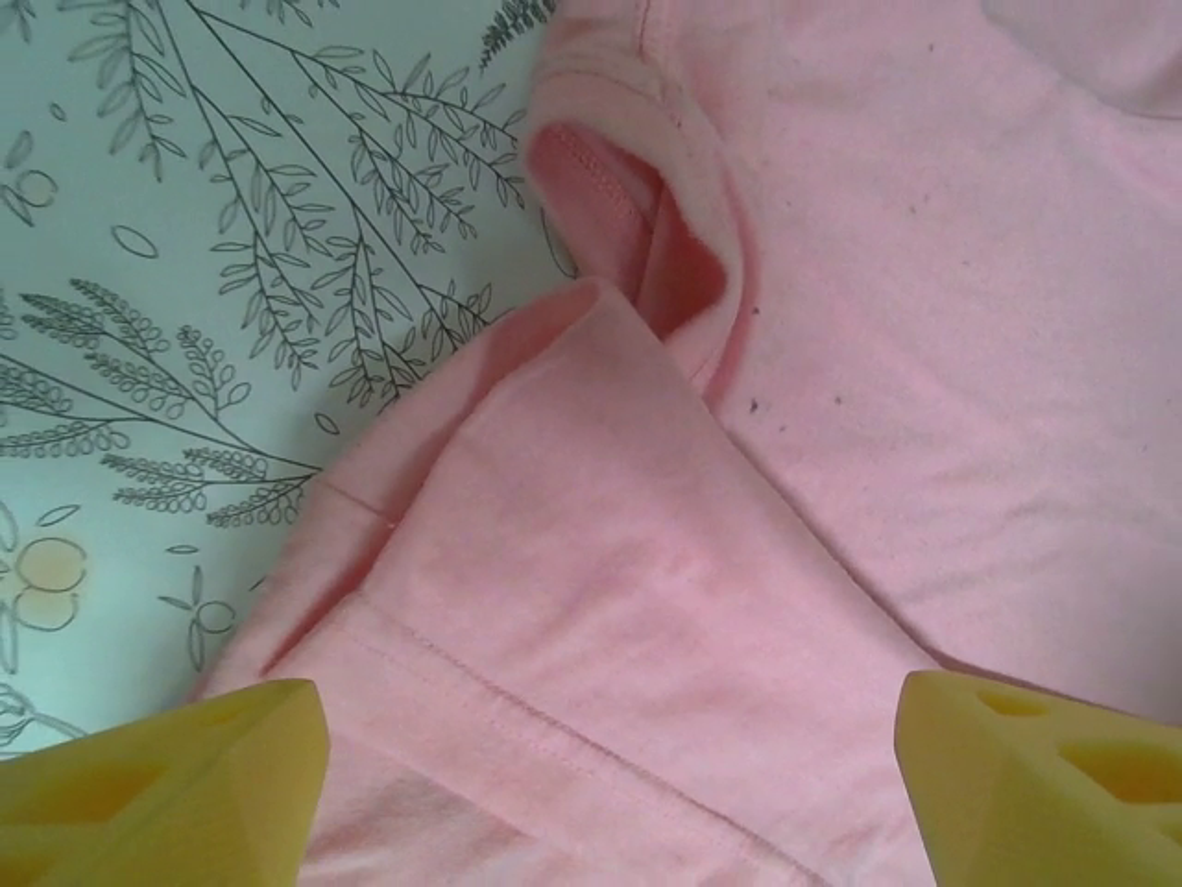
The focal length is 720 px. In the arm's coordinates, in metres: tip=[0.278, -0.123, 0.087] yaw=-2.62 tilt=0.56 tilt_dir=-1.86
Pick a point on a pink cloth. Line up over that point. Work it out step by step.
Pink cloth: pixel (839, 429)
Spot straight below the gripper: (488, 590)
Error right in the image ≈ 0.102 m
Error up in the image ≈ 0.029 m
Image right, in the arm's axes = (cos(yaw), sin(yaw)) = (cos(-2.62), sin(-2.62)) = (-0.867, -0.498)
Image up, in the arm's axes = (-sin(yaw), cos(yaw)) = (0.498, -0.867)
Move = error right * image right + error up * image up = 0.102 * (-0.867, -0.498) + 0.029 * (0.498, -0.867) = (-0.074, -0.076) m
Goal = tip + move = (0.278, -0.123) + (-0.074, -0.076) = (0.204, -0.199) m
Length of the move = sqrt((-0.074)^2 + (-0.076)^2) = 0.106 m
Lined up already (within 0.02 m)? 0.106 >= 0.02, so no
